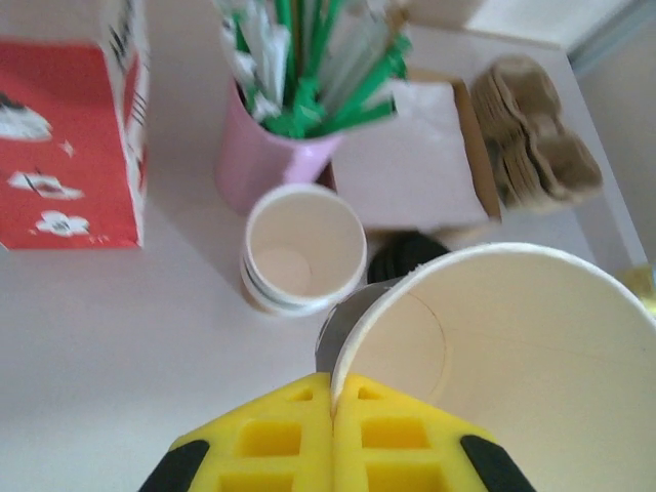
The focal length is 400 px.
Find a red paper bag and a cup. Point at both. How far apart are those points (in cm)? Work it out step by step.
Red paper bag: at (74, 55), depth ≈ 16.0 cm
Cup: at (299, 215), depth ≈ 31.7 cm
Gap across the image ≈ 9.5 cm
Depth gap = 31.7 − 16.0 = 15.7 cm
Distance = √(gap across the image² + depth gap²) = √(9.5² + 15.7²) = 18.4 cm
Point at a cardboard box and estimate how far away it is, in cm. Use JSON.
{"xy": [475, 146], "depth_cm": 52.8}
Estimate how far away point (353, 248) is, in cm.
29.9
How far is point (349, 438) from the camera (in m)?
0.064
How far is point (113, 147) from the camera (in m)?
0.226
